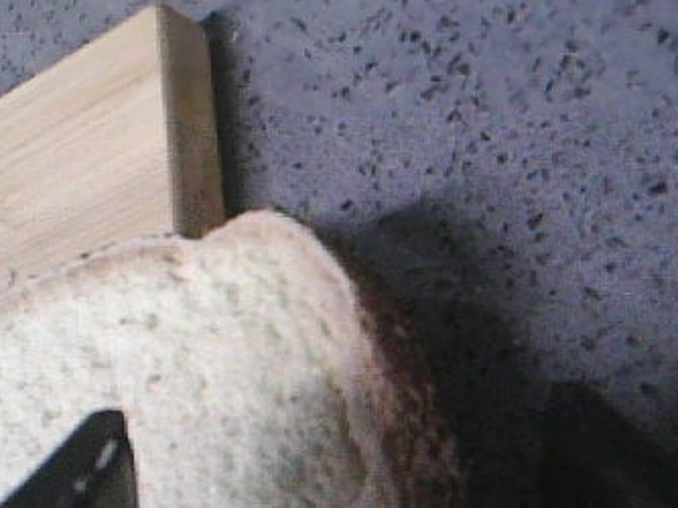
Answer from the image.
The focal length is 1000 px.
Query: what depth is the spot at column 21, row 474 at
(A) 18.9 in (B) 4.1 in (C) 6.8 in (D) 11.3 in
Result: (C) 6.8 in
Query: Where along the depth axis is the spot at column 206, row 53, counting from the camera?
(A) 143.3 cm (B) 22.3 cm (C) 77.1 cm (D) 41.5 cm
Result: (B) 22.3 cm
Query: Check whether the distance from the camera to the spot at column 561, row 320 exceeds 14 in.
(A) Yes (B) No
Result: (B) No
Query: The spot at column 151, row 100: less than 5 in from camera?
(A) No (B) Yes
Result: (A) No
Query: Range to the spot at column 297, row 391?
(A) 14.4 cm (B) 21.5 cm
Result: (A) 14.4 cm
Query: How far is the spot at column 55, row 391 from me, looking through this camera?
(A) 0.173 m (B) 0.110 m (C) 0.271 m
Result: (A) 0.173 m
